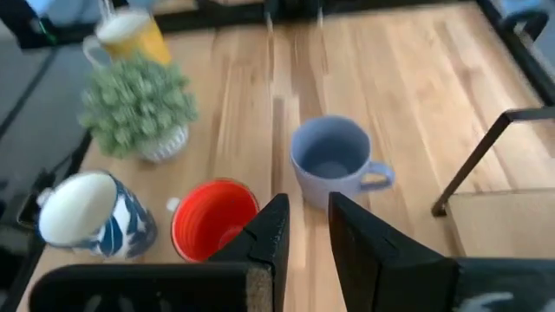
Prompt: Approaching the handle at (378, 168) to sweep it apart from the round red mug at (217, 211): come at it from the left or right, in camera terms?
A. left B. right
Response: A

Prompt: Drawing a vertical divider line midway between the handle and the round red mug at (217, 211), which side of it is the round red mug at (217, 211) on, left or right?
A. right B. left
Response: B

